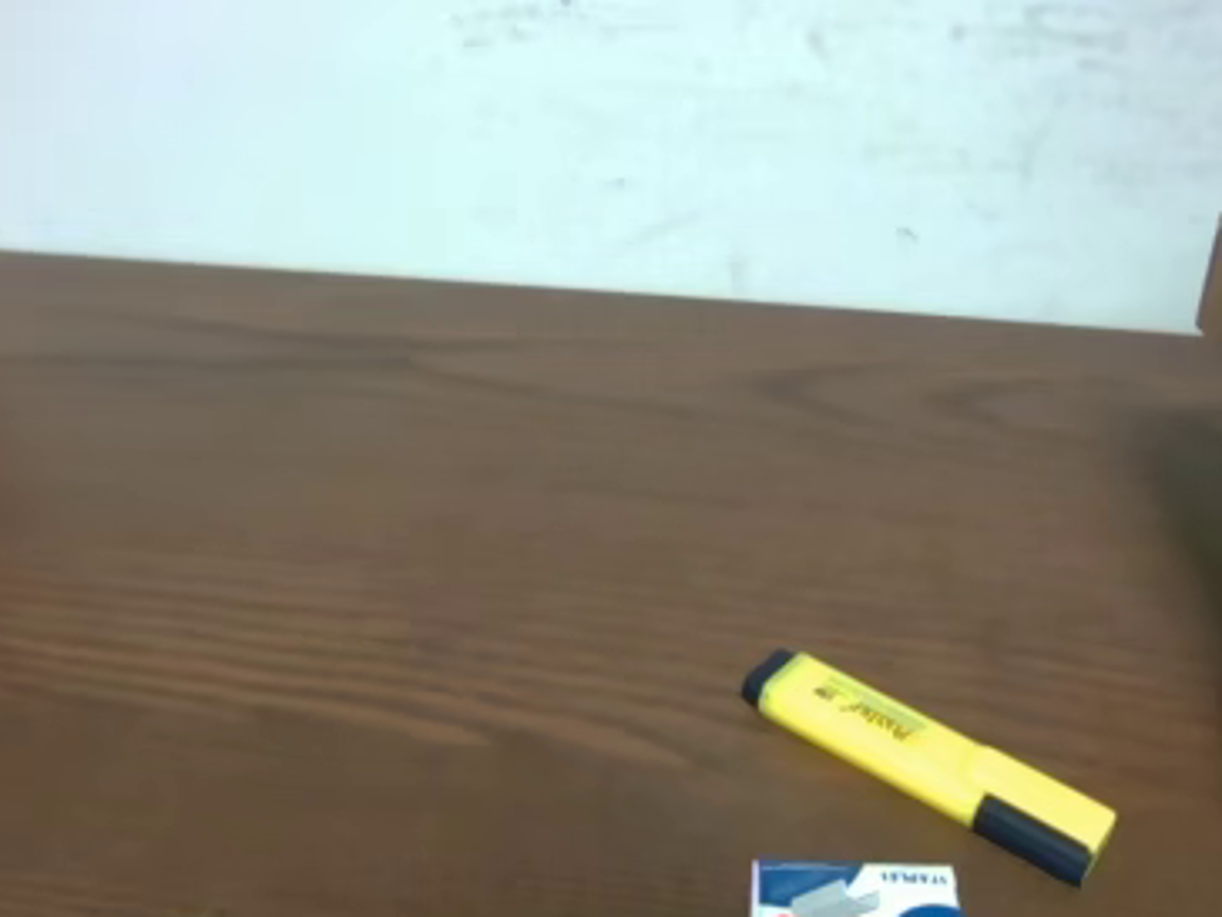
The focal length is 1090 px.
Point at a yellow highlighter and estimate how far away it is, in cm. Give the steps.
Pixel: (988, 794)
Edges: (762, 666), (1100, 852)
Size in pixels = sqrt((1100 - 762)^2 + (852 - 666)^2) = 386 px
Physical size: about 11.3 cm
Depth = focal length * physical size / size in pixels = 1090 * 11.3 / 386 = 31.9 cm
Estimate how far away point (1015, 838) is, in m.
0.301
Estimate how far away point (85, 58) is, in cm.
56.7
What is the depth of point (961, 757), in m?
0.315
